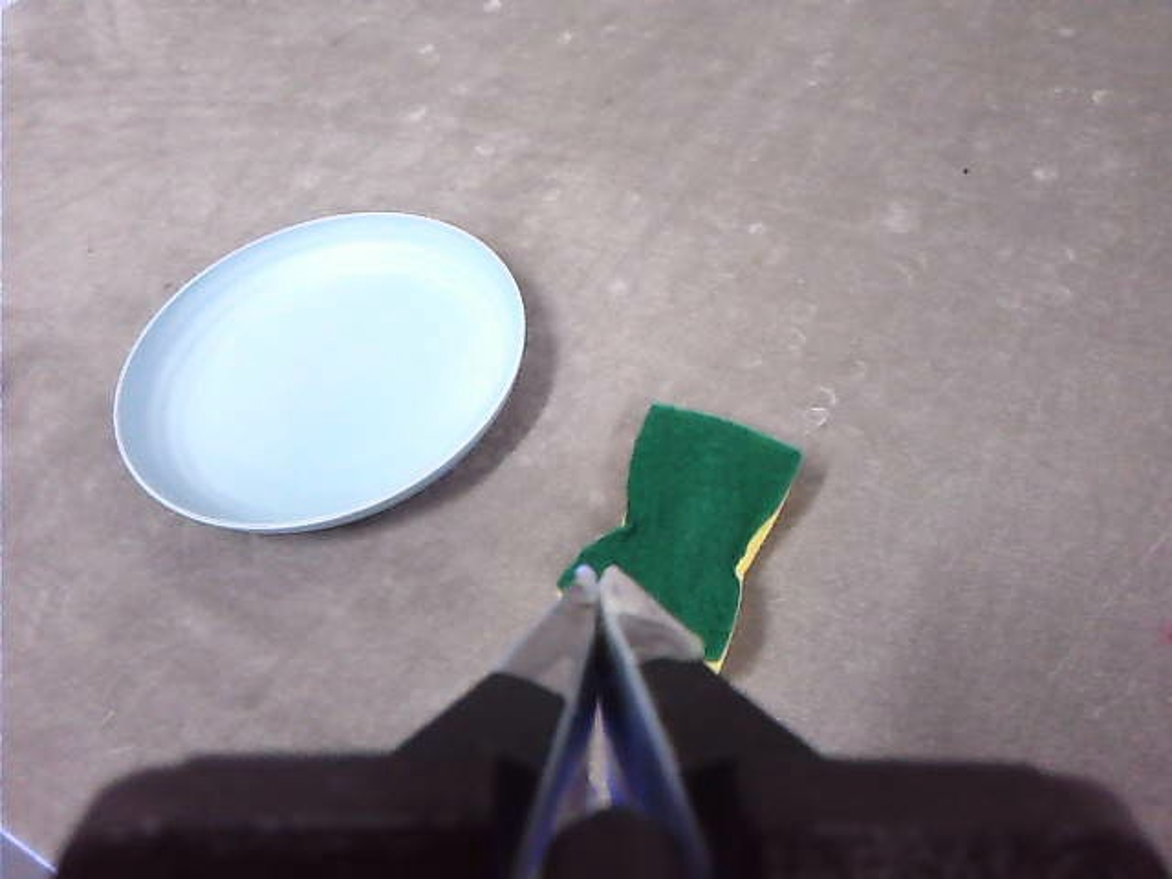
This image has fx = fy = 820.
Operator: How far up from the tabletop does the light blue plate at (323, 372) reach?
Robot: Approximately 2.3 centimetres.
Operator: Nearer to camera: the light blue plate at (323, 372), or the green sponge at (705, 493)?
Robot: The green sponge.
